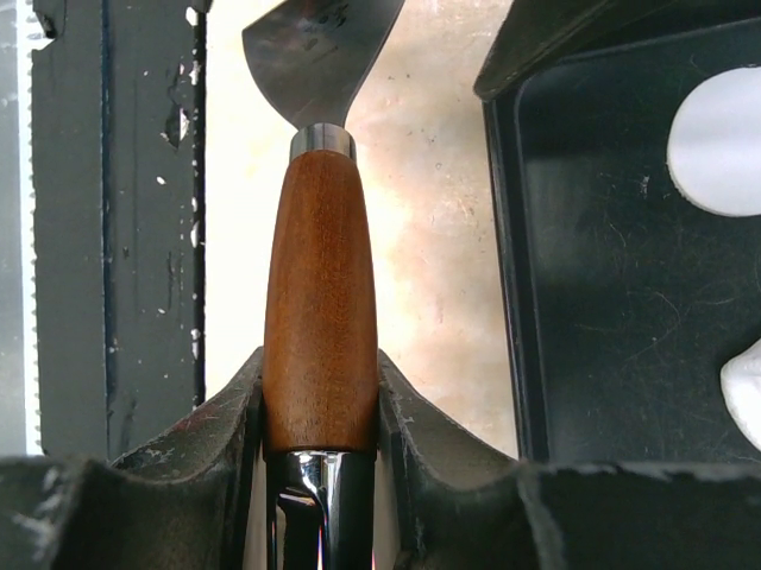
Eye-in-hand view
Question: For a robot that picked up the wooden handle, which way would it carry it to reach the black tray at (x=652, y=284), left or right in the frame?
Answer: right

Question: Which side of the image would the dough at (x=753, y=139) move toward on its way to the wooden handle, the left or the right?
Answer: left

Question: Could you work out how the scraper at (x=315, y=40) must move to reach the black tray at (x=652, y=284), in terms of the camera's left/right, up/down and forward/back? Give it in centimeters. Use signs: + is right and up and forward.
Answer: (15.4, -8.0, 6.8)

Question: Looking at this image, is the wooden handle narrow enough for a gripper whose fingers open to 6cm? (yes/no)
Answer: Yes.

Question: If a person carried the black tray at (x=652, y=284) to the wooden handle, would they be moving it farther from the camera or closer to the camera?
Answer: closer

Question: quick depth q: does the wooden handle need to go farther from the cam or closer to the cam to get to the dough?
Answer: farther

